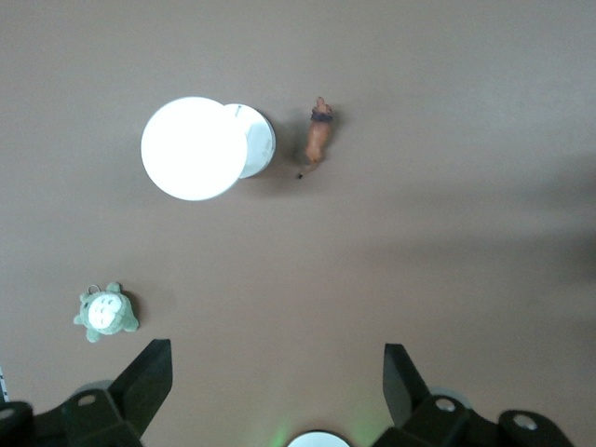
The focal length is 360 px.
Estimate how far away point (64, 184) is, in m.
0.65
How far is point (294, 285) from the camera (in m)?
0.65
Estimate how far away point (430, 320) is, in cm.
64.3
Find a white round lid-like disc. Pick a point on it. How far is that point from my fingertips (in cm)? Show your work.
Where the fingertips would meet: at (278, 363), depth ≈ 16.4 cm
White round lid-like disc: at (193, 144), depth ≈ 39.5 cm
Forward = object depth − fingertip depth = 39.5 − 16.4 = 23.1 cm
Right of the fingertips ≈ -10.8 cm
Down from the fingertips ≈ -15.3 cm
Straight-line distance = √(forward² + right² + down²) = √(23.1² + (-10.8)² + (-15.3)²) = 29.7 cm
